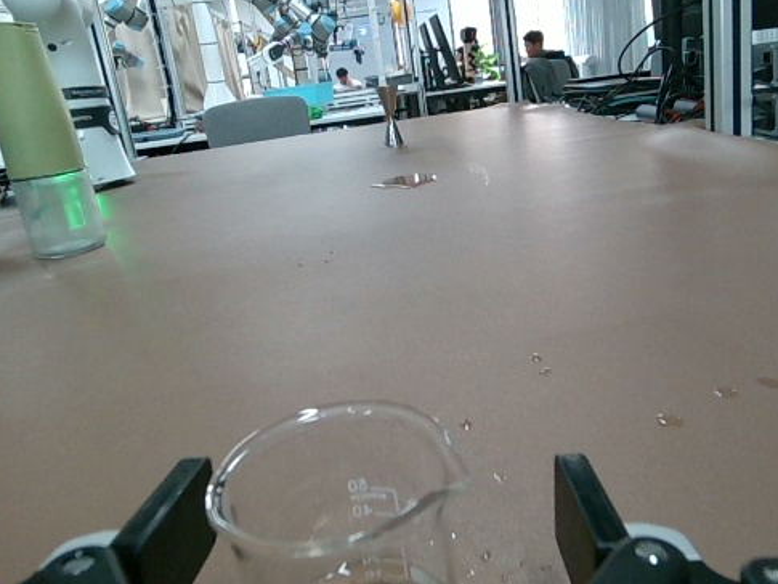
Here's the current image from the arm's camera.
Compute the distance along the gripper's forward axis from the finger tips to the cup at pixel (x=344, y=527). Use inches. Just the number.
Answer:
0.3
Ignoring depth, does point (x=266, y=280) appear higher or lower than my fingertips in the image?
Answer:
higher
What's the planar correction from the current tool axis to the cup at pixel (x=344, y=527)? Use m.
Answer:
0.013 to the left; 0.022 down
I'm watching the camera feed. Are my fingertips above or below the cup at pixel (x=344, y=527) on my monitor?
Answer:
above
